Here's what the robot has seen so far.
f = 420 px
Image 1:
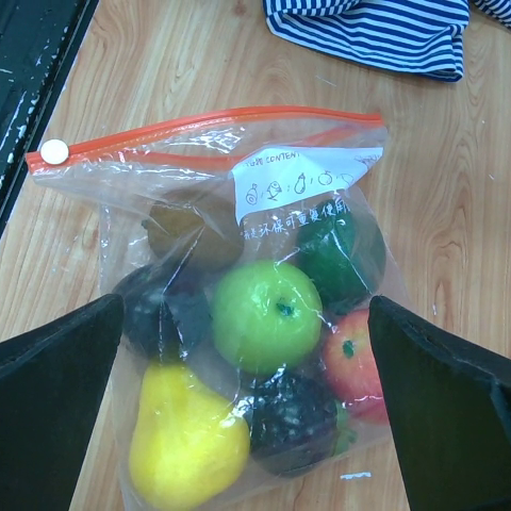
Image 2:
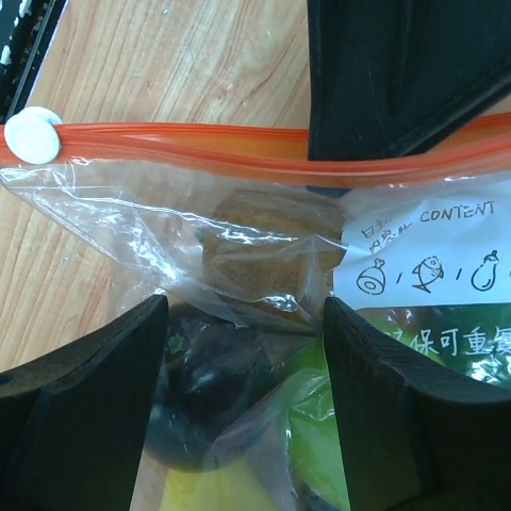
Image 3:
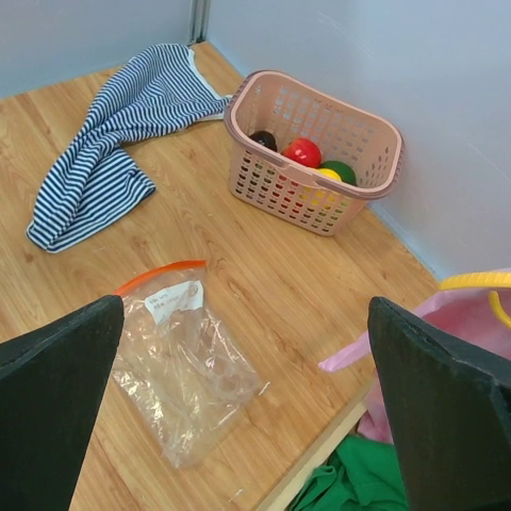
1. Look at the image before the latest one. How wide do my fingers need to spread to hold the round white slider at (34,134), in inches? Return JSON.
{"value_in": 0.6}
